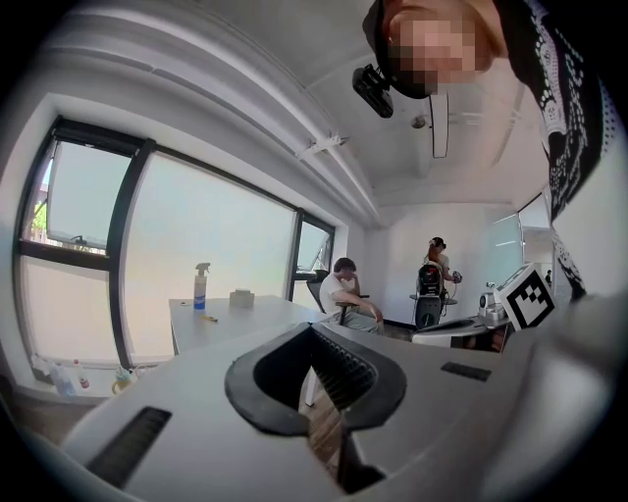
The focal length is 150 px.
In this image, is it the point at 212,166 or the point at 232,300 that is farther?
the point at 212,166

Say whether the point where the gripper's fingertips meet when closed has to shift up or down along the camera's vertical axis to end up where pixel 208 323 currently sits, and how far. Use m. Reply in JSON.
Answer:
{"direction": "down", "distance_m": 0.249}

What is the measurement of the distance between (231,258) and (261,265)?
0.341m

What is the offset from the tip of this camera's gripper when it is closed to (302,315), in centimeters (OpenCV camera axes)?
(-5.8, 32.5, 73.9)

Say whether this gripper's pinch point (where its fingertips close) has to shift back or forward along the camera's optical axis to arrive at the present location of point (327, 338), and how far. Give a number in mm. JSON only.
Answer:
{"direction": "back", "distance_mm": 22}

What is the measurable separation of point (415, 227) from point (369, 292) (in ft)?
5.119

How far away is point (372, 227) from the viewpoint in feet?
9.636

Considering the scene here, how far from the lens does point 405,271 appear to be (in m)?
2.483

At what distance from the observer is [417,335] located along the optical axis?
0.169 metres

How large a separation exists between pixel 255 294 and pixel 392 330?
94.31 inches

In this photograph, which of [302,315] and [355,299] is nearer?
[302,315]

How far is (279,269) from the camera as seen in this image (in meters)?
1.712

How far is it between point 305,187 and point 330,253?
1222 millimetres

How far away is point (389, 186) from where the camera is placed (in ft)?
9.404

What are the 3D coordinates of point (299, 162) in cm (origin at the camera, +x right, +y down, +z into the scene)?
(-10.6, -85.3, 127.0)

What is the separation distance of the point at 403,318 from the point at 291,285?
2.219 m

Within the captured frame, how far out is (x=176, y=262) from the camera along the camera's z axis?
0.906 meters

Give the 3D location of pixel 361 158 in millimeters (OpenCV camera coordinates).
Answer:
(987, -1843, 2528)

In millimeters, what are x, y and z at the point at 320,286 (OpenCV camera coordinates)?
(112, 417, 1757)

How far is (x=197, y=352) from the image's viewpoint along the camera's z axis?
32.2 cm

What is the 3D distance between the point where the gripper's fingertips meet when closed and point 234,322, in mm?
662

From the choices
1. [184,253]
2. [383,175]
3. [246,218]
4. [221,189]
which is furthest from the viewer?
[383,175]

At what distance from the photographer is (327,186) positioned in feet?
5.419

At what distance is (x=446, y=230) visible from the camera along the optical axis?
83.72 inches

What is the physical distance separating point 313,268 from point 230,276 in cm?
135.9

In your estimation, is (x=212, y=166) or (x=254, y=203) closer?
(x=212, y=166)

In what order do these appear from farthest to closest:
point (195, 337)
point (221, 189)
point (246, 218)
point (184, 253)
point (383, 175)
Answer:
point (383, 175)
point (246, 218)
point (221, 189)
point (184, 253)
point (195, 337)
